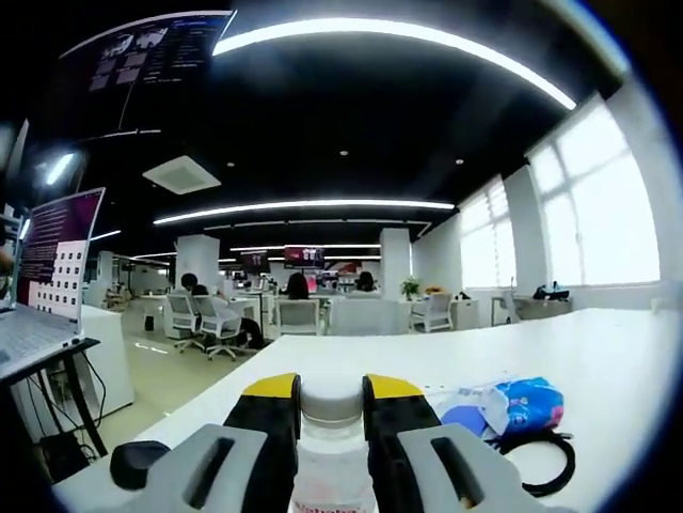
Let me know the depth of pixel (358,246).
211.5 inches or so.
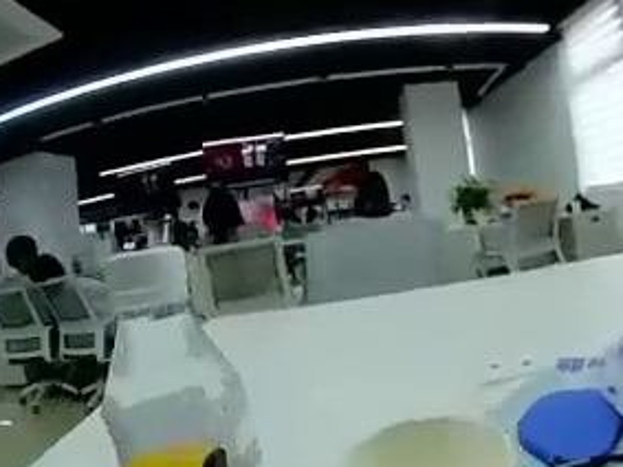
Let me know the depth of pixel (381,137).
223.3 inches or so.
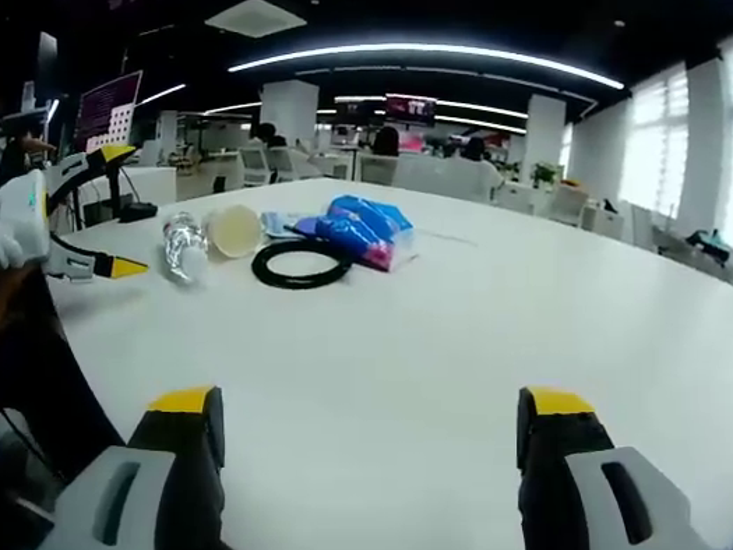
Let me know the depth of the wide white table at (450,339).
10.3 inches or so.
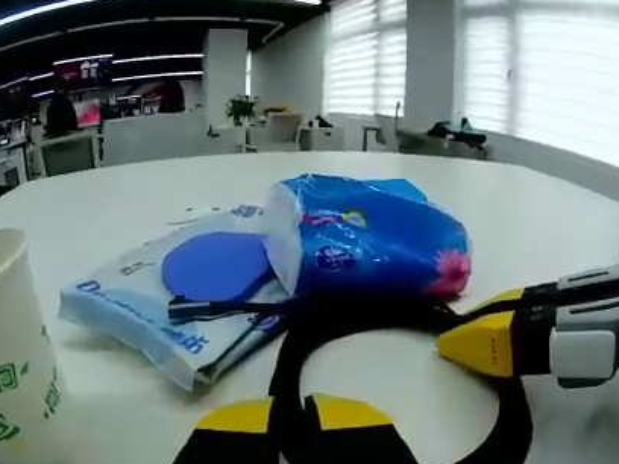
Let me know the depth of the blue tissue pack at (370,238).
7.7 inches or so.
